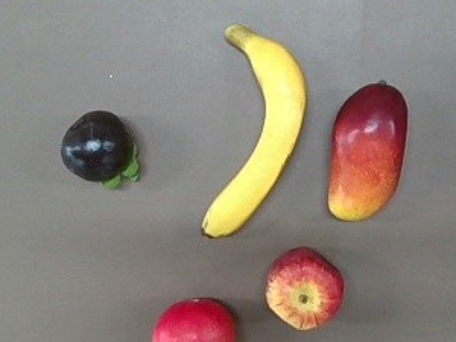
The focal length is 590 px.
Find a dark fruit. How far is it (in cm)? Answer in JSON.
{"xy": [98, 149], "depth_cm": 50.1}
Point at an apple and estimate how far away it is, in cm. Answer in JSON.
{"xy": [304, 286], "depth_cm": 50.9}
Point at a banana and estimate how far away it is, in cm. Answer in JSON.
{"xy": [277, 70], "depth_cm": 50.7}
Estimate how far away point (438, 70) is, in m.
0.530
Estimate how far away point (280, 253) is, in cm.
56.6
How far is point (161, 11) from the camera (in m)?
0.528
